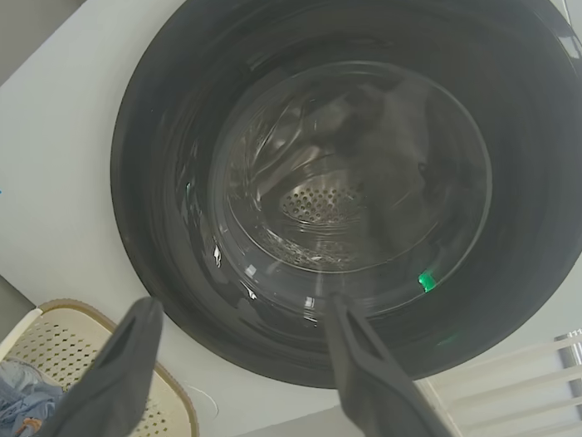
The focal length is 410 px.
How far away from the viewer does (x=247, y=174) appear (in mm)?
450

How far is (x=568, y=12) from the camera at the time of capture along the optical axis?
33.2 cm

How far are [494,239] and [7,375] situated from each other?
0.544m

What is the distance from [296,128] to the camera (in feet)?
1.407

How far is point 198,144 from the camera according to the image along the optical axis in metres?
0.387

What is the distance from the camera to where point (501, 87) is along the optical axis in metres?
0.367

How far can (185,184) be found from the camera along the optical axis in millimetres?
399

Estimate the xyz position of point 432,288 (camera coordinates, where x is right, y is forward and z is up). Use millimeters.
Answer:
(154, 468, -79)

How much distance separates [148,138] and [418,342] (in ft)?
1.202

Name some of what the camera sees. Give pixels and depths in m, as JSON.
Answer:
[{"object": "white railing", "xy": [554, 434], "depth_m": 1.658}]

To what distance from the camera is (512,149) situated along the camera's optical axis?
397 millimetres

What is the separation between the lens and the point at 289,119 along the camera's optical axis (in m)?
0.418

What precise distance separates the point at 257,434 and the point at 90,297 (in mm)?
547

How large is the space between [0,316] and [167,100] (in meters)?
0.366

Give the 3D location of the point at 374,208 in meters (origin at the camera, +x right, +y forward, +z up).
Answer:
(0.094, 0.482, 0.010)

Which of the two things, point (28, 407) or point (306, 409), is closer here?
point (28, 407)

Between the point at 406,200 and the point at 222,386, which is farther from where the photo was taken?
the point at 222,386

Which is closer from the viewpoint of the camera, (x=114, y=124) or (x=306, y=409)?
(x=114, y=124)
